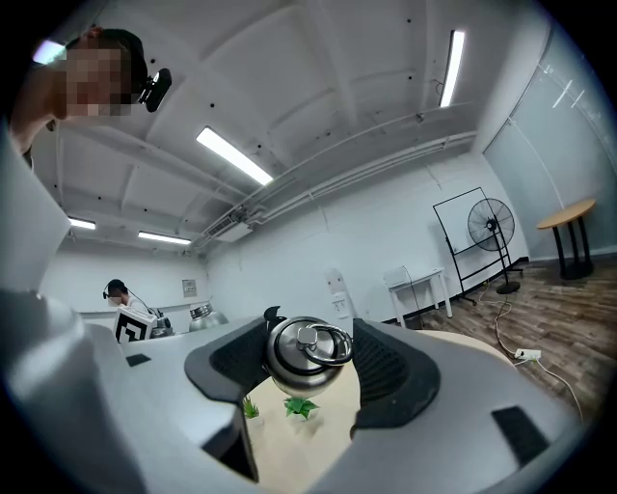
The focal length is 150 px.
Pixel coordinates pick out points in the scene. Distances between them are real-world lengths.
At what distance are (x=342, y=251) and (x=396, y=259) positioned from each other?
3.281ft

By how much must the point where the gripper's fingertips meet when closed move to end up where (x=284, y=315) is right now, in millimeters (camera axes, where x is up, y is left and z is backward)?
(-1411, 551, -2928)

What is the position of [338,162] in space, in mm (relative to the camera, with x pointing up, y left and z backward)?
(1839, -612, -2829)

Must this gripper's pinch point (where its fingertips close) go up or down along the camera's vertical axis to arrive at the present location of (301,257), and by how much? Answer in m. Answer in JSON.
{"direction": "down", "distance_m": 0.127}

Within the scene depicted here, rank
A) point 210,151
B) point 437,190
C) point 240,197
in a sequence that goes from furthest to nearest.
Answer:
point 240,197
point 437,190
point 210,151

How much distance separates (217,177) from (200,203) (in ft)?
2.440

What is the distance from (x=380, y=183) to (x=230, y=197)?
124.75 inches

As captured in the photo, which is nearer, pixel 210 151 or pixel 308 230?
pixel 210 151

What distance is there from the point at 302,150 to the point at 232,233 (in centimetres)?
241.7

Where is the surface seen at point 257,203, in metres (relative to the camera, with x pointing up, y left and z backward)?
(0.994, 1.141, -3.012)

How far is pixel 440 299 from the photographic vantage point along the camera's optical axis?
6.537ft

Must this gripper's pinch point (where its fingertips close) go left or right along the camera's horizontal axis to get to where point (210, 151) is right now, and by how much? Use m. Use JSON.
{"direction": "left", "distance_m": 1.640}

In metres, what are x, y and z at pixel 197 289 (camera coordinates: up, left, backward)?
(-1.277, 3.493, -3.772)

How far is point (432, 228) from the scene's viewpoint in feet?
7.147

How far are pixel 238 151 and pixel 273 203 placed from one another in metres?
1.862

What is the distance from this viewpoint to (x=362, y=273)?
2.570m

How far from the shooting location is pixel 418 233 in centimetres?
226.9

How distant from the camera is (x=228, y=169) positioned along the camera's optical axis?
2.341 metres

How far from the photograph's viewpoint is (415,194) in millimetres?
2338

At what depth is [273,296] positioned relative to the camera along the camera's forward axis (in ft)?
10.490

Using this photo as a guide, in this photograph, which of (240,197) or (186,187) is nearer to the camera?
(186,187)

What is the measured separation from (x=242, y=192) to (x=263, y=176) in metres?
1.226

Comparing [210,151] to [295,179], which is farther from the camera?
[295,179]

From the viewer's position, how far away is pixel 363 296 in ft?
8.237

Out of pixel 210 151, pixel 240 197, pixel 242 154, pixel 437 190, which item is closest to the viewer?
pixel 242 154

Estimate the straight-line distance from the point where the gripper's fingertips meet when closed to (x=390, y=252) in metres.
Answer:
2.741

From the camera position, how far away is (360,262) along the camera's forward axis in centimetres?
261.4
